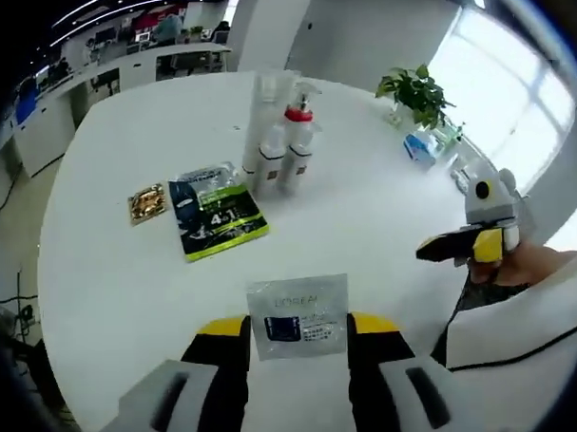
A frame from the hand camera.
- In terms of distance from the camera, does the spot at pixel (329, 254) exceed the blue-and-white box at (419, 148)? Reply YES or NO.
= NO
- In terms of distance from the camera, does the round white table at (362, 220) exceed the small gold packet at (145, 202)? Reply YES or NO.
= YES
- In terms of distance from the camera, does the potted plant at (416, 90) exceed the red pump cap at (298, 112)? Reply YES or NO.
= YES
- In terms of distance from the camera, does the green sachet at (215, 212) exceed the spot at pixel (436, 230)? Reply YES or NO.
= NO
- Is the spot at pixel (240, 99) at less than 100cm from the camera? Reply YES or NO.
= YES
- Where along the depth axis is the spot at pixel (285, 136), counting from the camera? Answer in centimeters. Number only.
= 25.3
